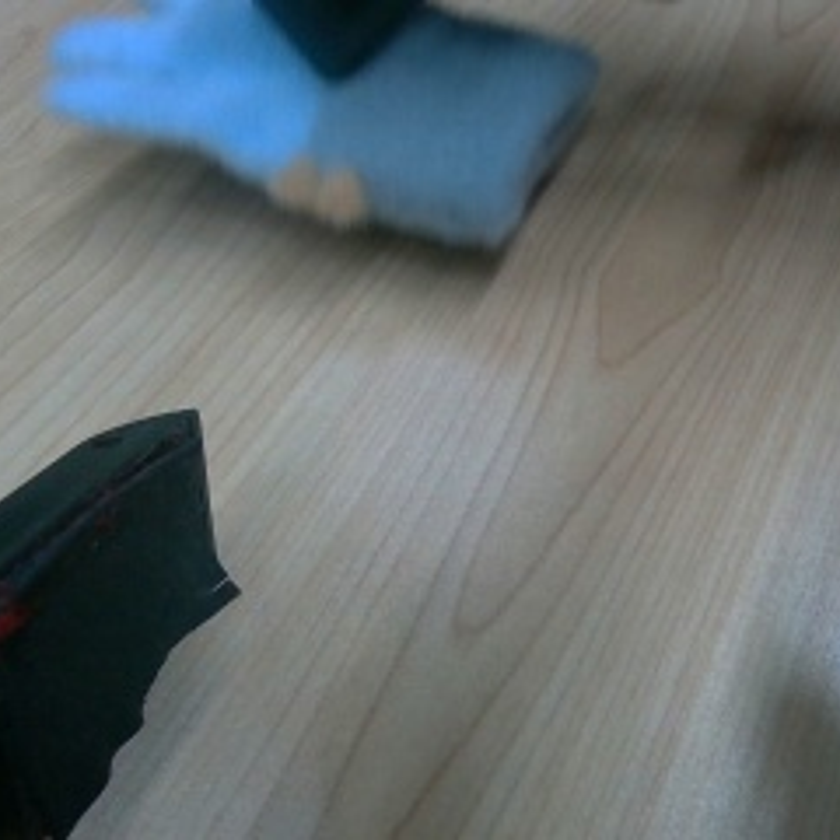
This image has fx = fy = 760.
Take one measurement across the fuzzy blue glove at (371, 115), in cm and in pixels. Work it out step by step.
True size ≈ 12.0 cm
Edge pixels: (54, 64), (562, 146)
Size in the image = √((562 - 54)² + (146 - 64)²) = 515 px
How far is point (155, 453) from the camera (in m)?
0.080
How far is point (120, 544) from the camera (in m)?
0.073
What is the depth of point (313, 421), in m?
0.145
